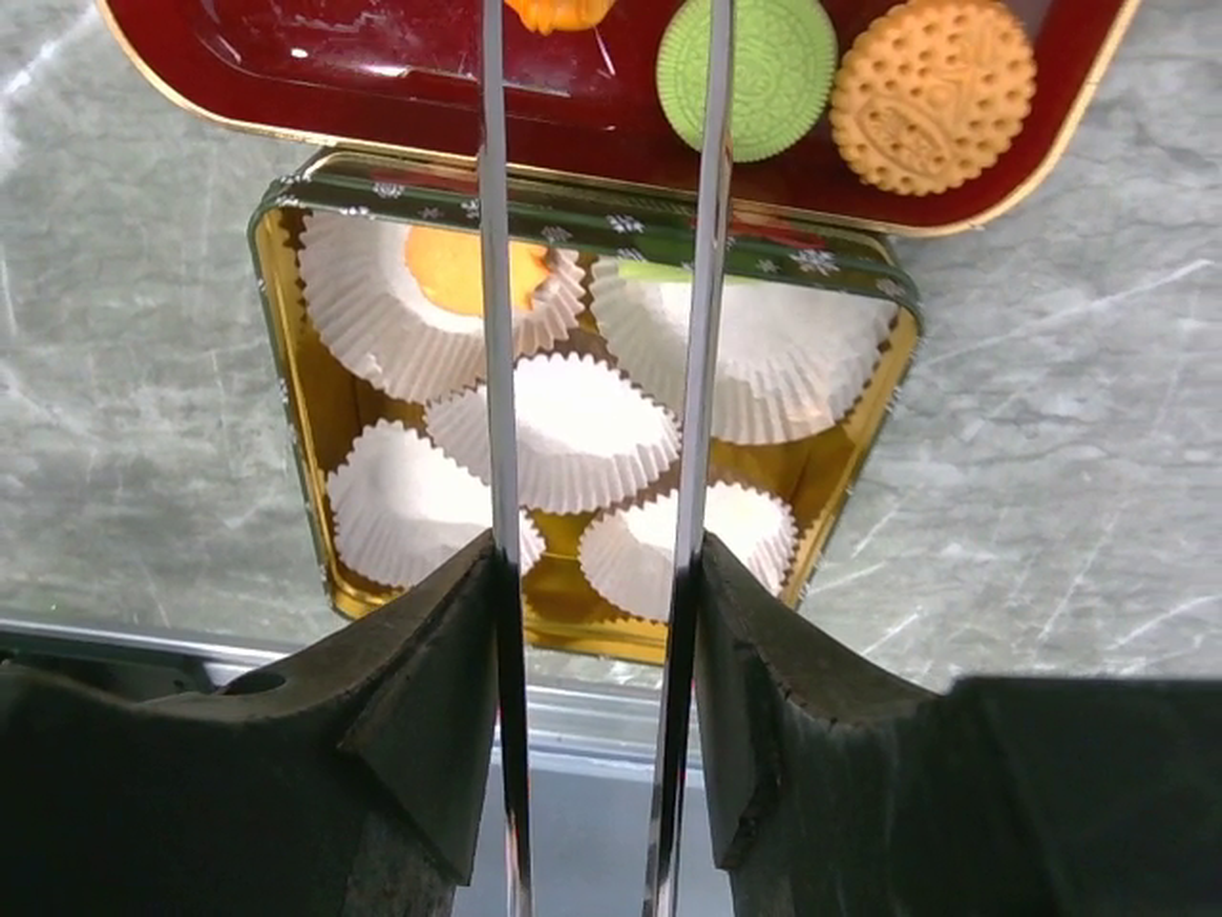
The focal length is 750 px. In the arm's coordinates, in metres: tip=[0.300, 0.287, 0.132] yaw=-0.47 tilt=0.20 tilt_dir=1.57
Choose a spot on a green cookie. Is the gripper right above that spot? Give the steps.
Green cookie: pixel (783, 37)
Where the gripper would land: (642, 294)
Offset right in the picture ~ 0.034 m
Offset up in the picture ~ 0.071 m
Picture right, in the arm's axes = (cos(yaw), sin(yaw)) = (cos(-0.47), sin(-0.47)) = (0.892, -0.453)
Picture up, in the arm's axes = (-sin(yaw), cos(yaw)) = (0.453, 0.892)
Move = offset right * picture right + offset up * picture up = 0.034 * (0.892, -0.453) + 0.071 * (0.453, 0.892) = (0.062, 0.048) m
New position = tip + move = (0.300, 0.287) + (0.062, 0.048) = (0.362, 0.335) m
Length of the move = sqrt(0.062**2 + 0.048**2) = 0.078 m
Lined up (within 0.02 m)? 0.078 >= 0.02, so no
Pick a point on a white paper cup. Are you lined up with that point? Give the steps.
White paper cup: pixel (392, 339)
Where the gripper would land: (642, 294)
Offset right in the picture ~ -0.080 m
Offset up in the picture ~ -0.016 m
Picture right, in the arm's axes = (cos(yaw), sin(yaw)) = (cos(-0.47), sin(-0.47)) = (0.892, -0.453)
Picture up, in the arm's axes = (-sin(yaw), cos(yaw)) = (0.453, 0.892)
Move = offset right * picture right + offset up * picture up = -0.080 * (0.892, -0.453) + (-0.016) * (0.453, 0.892) = (-0.079, 0.022) m
New position = tip + move = (0.300, 0.287) + (-0.079, 0.022) = (0.221, 0.309) m
Length of the move = sqrt((-0.079)**2 + 0.022**2) = 0.082 m
Lined up (within 0.02 m)? 0.082 >= 0.02, so no
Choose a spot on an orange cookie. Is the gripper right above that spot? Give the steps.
Orange cookie: pixel (936, 85)
Where the gripper would land: (642, 294)
Offset right in the picture ~ 0.072 m
Offset up in the picture ~ 0.061 m
Picture right, in the arm's axes = (cos(yaw), sin(yaw)) = (cos(-0.47), sin(-0.47)) = (0.892, -0.453)
Picture up, in the arm's axes = (-sin(yaw), cos(yaw)) = (0.453, 0.892)
Move = offset right * picture right + offset up * picture up = 0.072 * (0.892, -0.453) + 0.061 * (0.453, 0.892) = (0.092, 0.022) m
New position = tip + move = (0.300, 0.287) + (0.092, 0.022) = (0.392, 0.309) m
Length of the move = sqrt(0.092**2 + 0.022**2) = 0.095 m
Lined up (within 0.02 m)? 0.095 >= 0.02, so no
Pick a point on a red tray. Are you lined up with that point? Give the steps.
Red tray: pixel (319, 71)
Where the gripper would land: (642, 294)
Offset right in the picture ~ -0.090 m
Offset up in the picture ~ 0.060 m
Picture right, in the arm's axes = (cos(yaw), sin(yaw)) = (cos(-0.47), sin(-0.47)) = (0.892, -0.453)
Picture up, in the arm's axes = (-sin(yaw), cos(yaw)) = (0.453, 0.892)
Move = offset right * picture right + offset up * picture up = -0.090 * (0.892, -0.453) + 0.060 * (0.453, 0.892) = (-0.053, 0.094) m
New position = tip + move = (0.300, 0.287) + (-0.053, 0.094) = (0.247, 0.381) m
Length of the move = sqrt((-0.053)**2 + 0.094**2) = 0.108 m
Lined up (within 0.02 m)? 0.108 >= 0.02, so no
